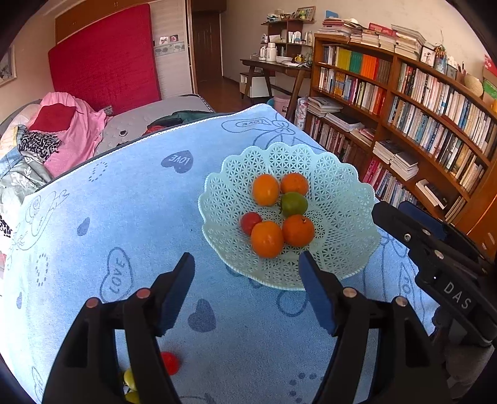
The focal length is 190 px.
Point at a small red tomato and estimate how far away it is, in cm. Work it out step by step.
Position in the image: (250, 222)
Opposite edges: (242, 230), (256, 213)
Apparent span = √((256 − 242)² + (230 − 213)²) = 22 px
True span ≈ 2.7 cm
Distance = focal length × true span / apparent span = 190 × 2.7 / 22 = 23.3 cm
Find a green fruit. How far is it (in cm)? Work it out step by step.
Position in the image: (294, 204)
Opposite edges: (281, 206), (307, 201)
Apparent span = √((307 − 281)² + (206 − 201)²) = 26 px
True span ≈ 3.4 cm
Distance = focal length × true span / apparent span = 190 × 3.4 / 26 = 24.8 cm
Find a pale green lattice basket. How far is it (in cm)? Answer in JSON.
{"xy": [342, 199], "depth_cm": 24.7}
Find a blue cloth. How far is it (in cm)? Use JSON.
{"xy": [124, 224], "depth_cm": 24.7}
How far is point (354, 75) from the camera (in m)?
1.021
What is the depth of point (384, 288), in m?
0.179
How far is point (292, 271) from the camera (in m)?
0.186
